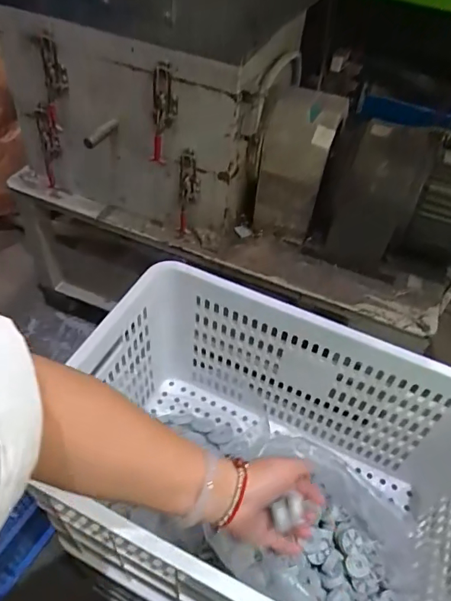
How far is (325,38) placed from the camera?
129.1 centimetres

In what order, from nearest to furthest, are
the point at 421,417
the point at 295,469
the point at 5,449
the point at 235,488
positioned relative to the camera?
1. the point at 5,449
2. the point at 235,488
3. the point at 295,469
4. the point at 421,417

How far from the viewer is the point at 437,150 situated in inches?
34.80

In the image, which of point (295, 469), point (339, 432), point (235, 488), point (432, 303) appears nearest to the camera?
point (235, 488)

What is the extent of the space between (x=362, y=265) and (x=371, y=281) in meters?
0.041

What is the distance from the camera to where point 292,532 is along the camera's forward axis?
48.3cm

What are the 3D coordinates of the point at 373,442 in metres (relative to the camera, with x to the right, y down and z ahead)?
(0.257, 0.247, 0.813)

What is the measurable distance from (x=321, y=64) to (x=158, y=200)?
756 mm

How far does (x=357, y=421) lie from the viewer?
2.587 ft

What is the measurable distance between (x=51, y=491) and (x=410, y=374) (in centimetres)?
48.9

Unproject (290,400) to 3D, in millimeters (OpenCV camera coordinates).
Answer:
(116, 177, 828)

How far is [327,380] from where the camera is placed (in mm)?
751

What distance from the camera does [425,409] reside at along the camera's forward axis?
27.48 inches

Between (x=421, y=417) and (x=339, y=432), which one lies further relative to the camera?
(x=339, y=432)

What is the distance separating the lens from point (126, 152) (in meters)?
1.064

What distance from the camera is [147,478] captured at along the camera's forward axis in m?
0.357

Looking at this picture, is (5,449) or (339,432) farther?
(339,432)

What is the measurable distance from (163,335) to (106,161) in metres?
0.391

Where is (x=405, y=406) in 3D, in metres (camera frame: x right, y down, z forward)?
(0.275, 0.161, 0.713)

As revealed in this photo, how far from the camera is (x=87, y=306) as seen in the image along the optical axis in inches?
52.91

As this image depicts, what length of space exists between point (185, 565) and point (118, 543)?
123mm

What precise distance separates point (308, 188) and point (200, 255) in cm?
26.5

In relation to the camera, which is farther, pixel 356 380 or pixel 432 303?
pixel 432 303
